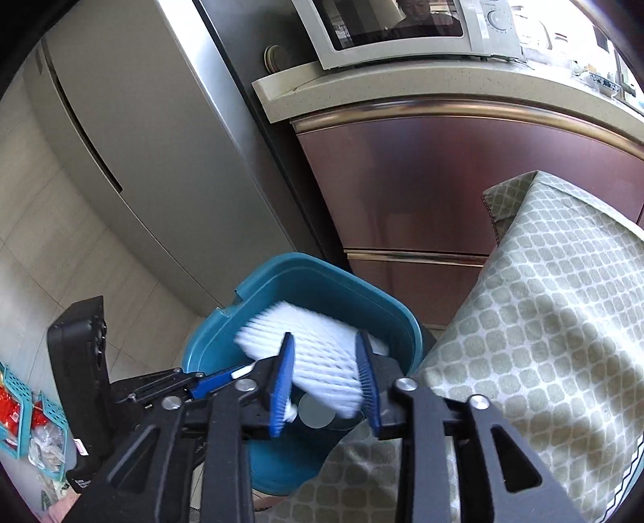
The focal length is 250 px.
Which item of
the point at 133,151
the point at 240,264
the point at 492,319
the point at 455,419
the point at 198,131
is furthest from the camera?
the point at 240,264

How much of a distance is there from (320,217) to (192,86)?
0.389 metres

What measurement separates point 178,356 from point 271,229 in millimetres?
1161

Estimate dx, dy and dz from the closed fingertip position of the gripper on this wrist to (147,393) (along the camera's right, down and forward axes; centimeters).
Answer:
(-13.7, 5.2, 1.1)

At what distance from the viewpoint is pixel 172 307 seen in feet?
3.787

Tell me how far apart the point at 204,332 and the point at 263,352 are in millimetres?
89

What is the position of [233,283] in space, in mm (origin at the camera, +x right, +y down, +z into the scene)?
(-279, 13, 729)

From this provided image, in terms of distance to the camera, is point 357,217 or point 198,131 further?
point 357,217

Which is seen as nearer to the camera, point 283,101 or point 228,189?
point 283,101

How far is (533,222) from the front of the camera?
0.125 metres

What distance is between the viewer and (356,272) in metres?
0.635

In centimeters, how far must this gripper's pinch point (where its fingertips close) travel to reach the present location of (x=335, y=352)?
7.5

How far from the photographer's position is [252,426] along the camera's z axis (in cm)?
6.2

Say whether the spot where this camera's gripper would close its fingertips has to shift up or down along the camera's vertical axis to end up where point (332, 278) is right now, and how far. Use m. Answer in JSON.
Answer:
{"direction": "up", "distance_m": 0.037}

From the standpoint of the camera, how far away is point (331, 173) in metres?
0.422

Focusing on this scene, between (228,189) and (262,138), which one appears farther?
(228,189)

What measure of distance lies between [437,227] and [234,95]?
432 millimetres

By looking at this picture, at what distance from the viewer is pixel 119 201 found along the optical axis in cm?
55.3

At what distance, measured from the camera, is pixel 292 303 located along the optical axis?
299mm

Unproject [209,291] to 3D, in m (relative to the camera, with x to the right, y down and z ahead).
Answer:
(-0.435, 0.047, 0.869)

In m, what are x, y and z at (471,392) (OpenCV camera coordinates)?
(0.065, 0.050, 0.087)

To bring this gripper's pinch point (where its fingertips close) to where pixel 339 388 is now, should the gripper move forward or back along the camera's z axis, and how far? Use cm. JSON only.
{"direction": "forward", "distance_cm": 4.4}

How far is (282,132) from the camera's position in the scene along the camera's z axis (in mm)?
388

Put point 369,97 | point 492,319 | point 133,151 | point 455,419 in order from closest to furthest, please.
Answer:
point 455,419 < point 492,319 < point 369,97 < point 133,151

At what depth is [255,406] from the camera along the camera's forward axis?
0.231 ft

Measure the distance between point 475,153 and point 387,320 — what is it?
29.6 centimetres

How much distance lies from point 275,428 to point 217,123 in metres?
0.384
